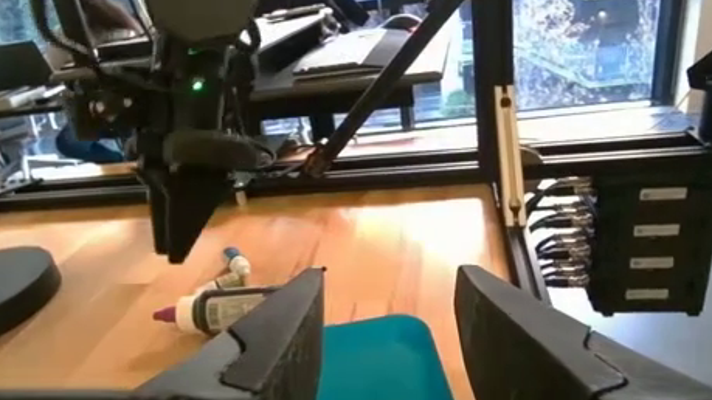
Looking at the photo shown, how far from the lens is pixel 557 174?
572mm

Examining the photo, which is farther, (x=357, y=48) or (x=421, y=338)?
(x=357, y=48)

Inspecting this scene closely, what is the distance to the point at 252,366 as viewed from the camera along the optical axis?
6.4cm

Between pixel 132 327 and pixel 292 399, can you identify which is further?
pixel 132 327

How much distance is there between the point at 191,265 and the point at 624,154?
479mm

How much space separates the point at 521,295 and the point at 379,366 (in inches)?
8.81

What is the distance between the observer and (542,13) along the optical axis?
3.127m

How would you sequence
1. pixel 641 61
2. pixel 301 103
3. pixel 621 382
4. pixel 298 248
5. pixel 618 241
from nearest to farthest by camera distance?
pixel 621 382 < pixel 298 248 < pixel 618 241 < pixel 301 103 < pixel 641 61

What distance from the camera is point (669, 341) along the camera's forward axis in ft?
4.812

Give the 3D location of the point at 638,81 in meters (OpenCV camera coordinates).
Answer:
(1.749, -0.736, 3.154)

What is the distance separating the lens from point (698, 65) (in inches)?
20.96

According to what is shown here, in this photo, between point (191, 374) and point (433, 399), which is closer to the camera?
point (191, 374)

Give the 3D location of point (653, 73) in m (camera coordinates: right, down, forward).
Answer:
(1.827, -0.776, 3.123)

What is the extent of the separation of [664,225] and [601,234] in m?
0.064

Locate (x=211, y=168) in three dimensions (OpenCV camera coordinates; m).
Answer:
(-0.101, -0.022, 0.349)

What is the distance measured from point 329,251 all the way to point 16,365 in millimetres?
283

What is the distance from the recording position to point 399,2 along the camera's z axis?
313.3 centimetres

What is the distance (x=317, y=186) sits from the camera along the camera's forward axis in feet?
2.039

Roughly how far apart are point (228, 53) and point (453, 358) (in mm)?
259

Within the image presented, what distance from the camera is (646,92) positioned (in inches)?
124.77

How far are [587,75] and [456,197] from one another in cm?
306.7

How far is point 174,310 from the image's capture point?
40.1 cm

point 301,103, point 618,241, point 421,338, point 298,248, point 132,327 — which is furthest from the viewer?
point 301,103
